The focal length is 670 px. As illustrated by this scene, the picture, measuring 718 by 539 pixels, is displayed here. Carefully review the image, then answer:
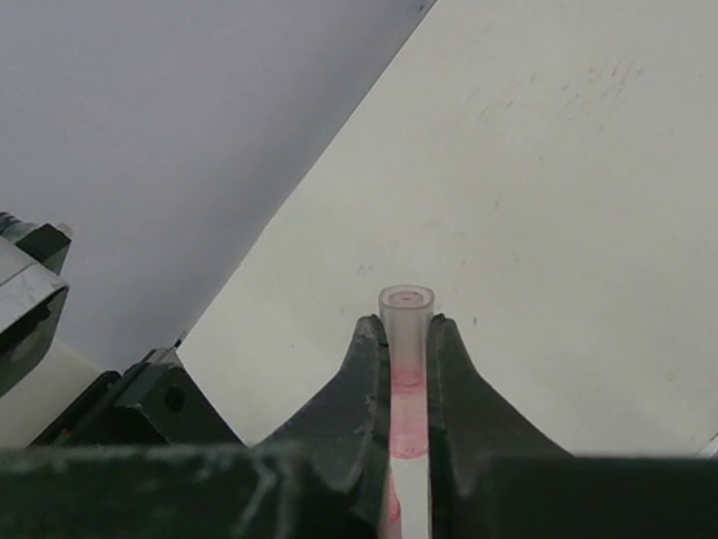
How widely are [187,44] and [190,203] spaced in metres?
0.16

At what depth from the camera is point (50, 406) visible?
180 mm

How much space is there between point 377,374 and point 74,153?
0.62 meters

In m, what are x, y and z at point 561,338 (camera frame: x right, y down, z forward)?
(0.122, 0.042, 0.391)

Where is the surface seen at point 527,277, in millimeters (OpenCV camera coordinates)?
(111, 5, 430)

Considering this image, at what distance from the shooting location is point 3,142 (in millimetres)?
616

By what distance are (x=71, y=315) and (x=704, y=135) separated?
609mm

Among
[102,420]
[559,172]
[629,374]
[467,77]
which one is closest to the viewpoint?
[102,420]

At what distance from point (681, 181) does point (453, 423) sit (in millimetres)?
358

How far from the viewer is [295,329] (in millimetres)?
565

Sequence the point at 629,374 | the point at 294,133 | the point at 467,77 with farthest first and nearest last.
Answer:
the point at 294,133, the point at 467,77, the point at 629,374

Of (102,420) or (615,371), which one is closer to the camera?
(102,420)

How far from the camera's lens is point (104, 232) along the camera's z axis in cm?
69.0

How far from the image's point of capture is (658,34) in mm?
452

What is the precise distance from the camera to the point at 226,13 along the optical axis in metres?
0.66

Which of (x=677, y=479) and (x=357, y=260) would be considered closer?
(x=677, y=479)

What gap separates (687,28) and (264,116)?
0.43 m

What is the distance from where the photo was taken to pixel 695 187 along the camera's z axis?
0.38 metres

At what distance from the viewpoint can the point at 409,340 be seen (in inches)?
5.03

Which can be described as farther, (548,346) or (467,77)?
(467,77)

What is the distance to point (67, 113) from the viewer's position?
630 millimetres

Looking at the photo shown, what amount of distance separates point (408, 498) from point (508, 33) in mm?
534

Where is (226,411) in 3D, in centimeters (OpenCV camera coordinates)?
(-10.9, 11.9, 57.4)
